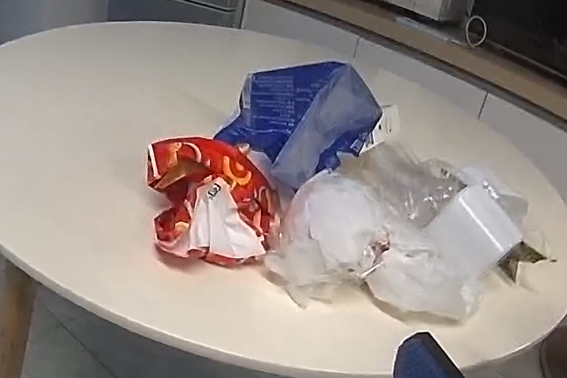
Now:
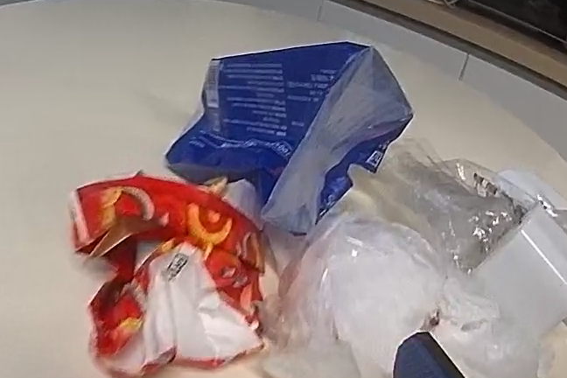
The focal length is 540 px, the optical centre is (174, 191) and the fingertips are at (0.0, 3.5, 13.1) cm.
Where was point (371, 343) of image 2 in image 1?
[333, 245]
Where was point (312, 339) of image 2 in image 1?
[296, 239]
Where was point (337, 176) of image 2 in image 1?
[329, 156]
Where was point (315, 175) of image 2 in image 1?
[312, 151]
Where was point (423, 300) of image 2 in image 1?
[370, 222]
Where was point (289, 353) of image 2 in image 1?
[282, 253]
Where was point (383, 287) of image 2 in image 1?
[344, 212]
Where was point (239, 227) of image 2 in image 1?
[256, 178]
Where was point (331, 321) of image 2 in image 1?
[307, 228]
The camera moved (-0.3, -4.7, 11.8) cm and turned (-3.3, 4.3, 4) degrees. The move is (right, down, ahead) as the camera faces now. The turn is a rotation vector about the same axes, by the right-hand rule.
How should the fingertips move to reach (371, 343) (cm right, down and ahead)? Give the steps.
Same point in image 1: (333, 245)
Lens distortion: noticeable, but triangulation still works here
With the camera's turn undone = (333, 245) rotated by (3.3, -4.3, -4) degrees = (292, 203)
Parallax in y = 203 - 343 = -140 px
Pixels from centre = 203 - 191 = 12 px
Depth = (focal length * move down - pixels from centre * move ahead) / parallax = (540 * (-4.7) - 12 * 11.8) / (-140) = (-2538 - 141.6) / (-140) = -2679.6 / (-140) = 19.1 cm
Right of the camera ~ 7.5 cm
Down from the camera ~ 5.8 cm
Offset = (right, down, depth) - fingertips = (7.5, 5.8, 19.1) - (0.0, 3.5, 13.1) = (7.5, 2.3, 6.0) cm
Between the fingers? no
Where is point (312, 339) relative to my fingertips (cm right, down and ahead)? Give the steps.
Same point in image 1: (296, 239)
Lens distortion: small
With the camera's turn undone = (296, 239) rotated by (3.3, -4.3, -4) degrees = (256, 200)
Parallax in y = 200 - 339 = -139 px
Pixels from centre = 200 - 191 = 9 px
Depth = (focal length * move down - pixels from centre * move ahead) / parallax = (540 * (-4.7) - 9 * 11.8) / (-139) = (-2538 - 106.2) / (-139) = -2644.2 / (-139) = 19.0 cm
Right of the camera ~ 5.1 cm
Down from the camera ~ 5.5 cm
Offset = (right, down, depth) - fingertips = (5.1, 5.5, 19.0) - (0.0, 3.5, 13.1) = (5.1, 2.0, 5.9) cm
Between the fingers? no
